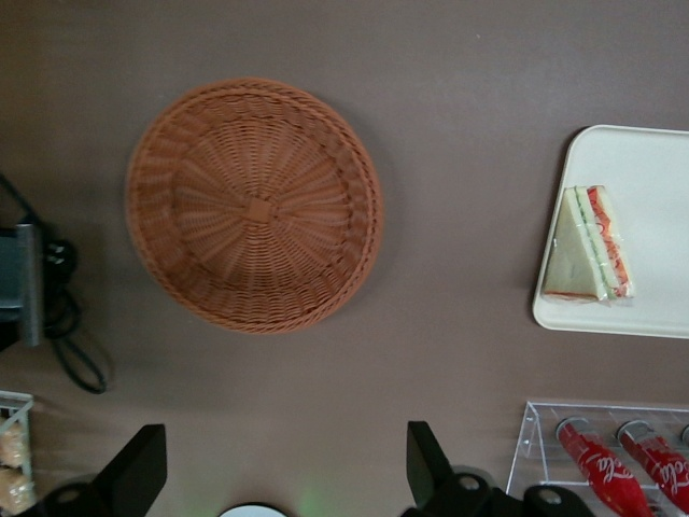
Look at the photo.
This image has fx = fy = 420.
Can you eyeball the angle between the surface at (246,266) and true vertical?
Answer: 83 deg
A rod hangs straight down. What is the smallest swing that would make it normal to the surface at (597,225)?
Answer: 49 deg
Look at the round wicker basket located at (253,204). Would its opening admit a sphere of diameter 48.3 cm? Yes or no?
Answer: No
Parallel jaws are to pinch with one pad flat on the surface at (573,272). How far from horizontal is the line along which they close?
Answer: 4 deg
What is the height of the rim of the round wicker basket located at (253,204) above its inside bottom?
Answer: 4.7 cm
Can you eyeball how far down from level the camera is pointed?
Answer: 73 deg
